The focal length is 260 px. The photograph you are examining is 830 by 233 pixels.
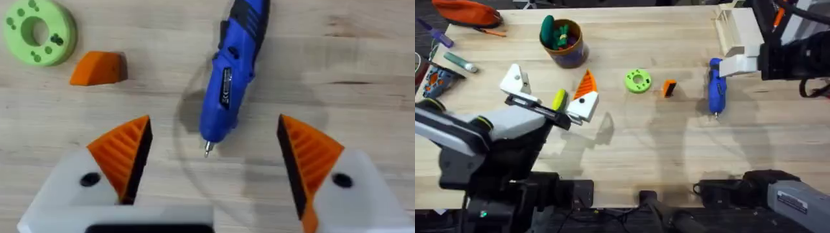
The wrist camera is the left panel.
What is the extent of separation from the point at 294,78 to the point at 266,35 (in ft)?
0.222

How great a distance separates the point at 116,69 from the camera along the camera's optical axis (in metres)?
0.342

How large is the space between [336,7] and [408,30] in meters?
0.095

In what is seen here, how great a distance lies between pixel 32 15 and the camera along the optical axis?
13.11 inches

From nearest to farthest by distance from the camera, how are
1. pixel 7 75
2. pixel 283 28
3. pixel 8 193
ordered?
1. pixel 283 28
2. pixel 7 75
3. pixel 8 193

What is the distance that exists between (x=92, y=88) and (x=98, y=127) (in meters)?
0.055

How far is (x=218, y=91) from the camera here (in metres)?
0.313

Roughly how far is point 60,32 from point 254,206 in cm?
35.2

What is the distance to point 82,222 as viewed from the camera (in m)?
0.099

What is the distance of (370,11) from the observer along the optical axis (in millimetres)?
326

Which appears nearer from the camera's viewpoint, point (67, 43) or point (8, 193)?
point (67, 43)

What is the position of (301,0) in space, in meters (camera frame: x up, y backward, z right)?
(0.147, -0.329, 0.120)

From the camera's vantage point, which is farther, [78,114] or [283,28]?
[78,114]

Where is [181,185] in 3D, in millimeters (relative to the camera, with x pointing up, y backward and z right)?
(-99, -382, -37)

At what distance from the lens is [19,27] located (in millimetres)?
336

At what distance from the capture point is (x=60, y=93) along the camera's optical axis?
36.9cm

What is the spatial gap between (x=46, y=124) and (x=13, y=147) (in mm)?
65

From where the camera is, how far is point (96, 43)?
354 mm

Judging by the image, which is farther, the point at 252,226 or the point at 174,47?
the point at 252,226

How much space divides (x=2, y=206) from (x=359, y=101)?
541 mm

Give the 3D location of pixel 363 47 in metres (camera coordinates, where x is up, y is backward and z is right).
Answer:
(0.090, -0.334, 0.200)

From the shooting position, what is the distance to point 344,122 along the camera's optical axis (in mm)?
352

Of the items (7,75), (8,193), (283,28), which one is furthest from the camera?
(8,193)
